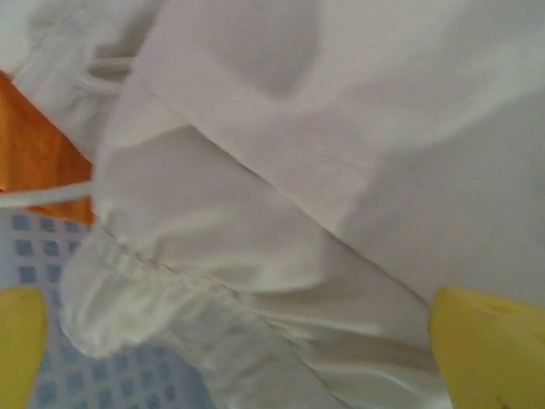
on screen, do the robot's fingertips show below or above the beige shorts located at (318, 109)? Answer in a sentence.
The robot's fingertips appear below the beige shorts located at (318, 109) in the photo.
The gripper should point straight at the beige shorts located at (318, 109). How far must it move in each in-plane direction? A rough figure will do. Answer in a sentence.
That's 24 mm to the right and 27 mm up.
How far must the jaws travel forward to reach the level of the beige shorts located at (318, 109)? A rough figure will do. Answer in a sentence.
I'd say 51 mm.
